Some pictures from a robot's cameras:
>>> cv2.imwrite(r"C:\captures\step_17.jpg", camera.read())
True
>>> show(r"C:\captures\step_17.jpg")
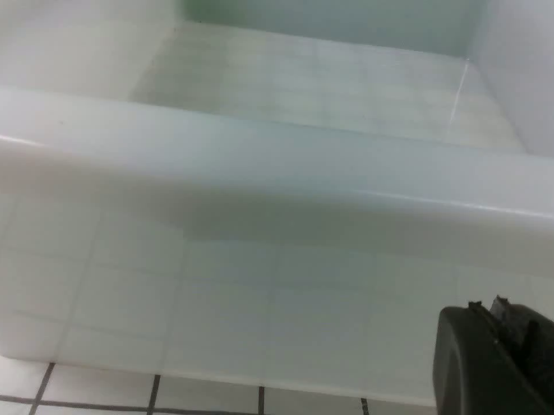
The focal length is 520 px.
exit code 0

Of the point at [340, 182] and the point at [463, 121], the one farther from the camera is the point at [463, 121].
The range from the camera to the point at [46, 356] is 22.7 centimetres.
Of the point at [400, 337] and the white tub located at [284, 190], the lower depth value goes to the white tub located at [284, 190].
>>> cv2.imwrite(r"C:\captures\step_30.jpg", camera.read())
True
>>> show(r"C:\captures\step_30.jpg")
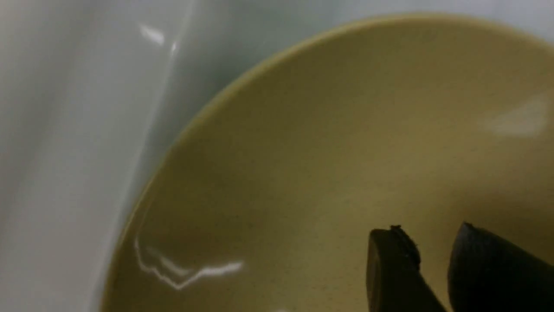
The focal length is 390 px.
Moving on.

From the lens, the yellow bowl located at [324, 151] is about 17.2 centimetres away.
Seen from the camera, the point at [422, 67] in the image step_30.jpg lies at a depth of 14.0 centimetres.
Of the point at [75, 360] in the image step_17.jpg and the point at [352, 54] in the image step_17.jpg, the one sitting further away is the point at [352, 54] in the image step_17.jpg.
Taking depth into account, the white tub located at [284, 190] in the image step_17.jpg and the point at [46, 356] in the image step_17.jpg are 15.9 centimetres apart.
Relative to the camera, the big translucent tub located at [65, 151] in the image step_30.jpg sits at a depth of 18.3 centimetres.
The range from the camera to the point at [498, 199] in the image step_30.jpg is 18.6 centimetres.
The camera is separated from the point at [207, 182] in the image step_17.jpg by 12.5 centimetres.
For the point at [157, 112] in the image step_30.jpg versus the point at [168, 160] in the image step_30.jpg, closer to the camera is the point at [168, 160] in the image step_30.jpg.
